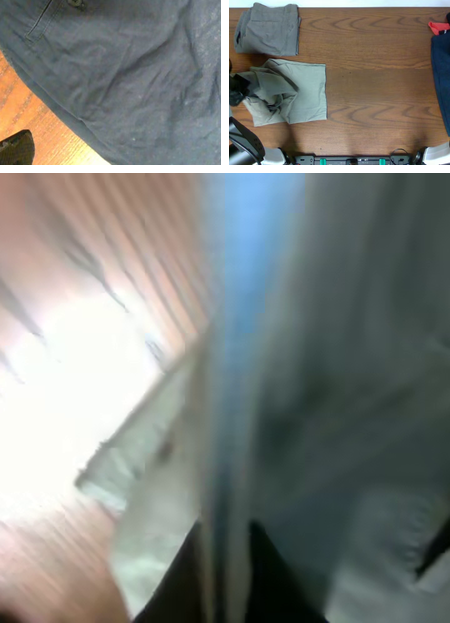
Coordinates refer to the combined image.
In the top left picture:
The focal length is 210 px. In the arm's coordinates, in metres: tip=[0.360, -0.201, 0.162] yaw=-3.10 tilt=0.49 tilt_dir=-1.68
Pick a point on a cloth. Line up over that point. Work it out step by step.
Cloth: at (175, 64)
Going straight down, the gripper lands at: (124, 106)
Offset right in the image ≈ 0.059 m
Offset up in the image ≈ 0.050 m
Image right, in the arm's axes = (cos(yaw), sin(yaw)) = (cos(-3.10), sin(-3.10)) = (-0.999, -0.042)
Image up, in the arm's axes = (-sin(yaw), cos(yaw)) = (0.042, -0.999)
Move = offset right * image right + offset up * image up = 0.059 * (-0.999, -0.042) + 0.050 * (0.042, -0.999) = (-0.057, -0.052) m
Goal = tip + move = (0.360, -0.201) + (-0.057, -0.052) = (0.303, -0.253) m
Length of the move = sqrt((-0.057)^2 + (-0.052)^2) = 0.077 m
Lined up to begin with (within 0.02 m)? 0.077 >= 0.02, so no
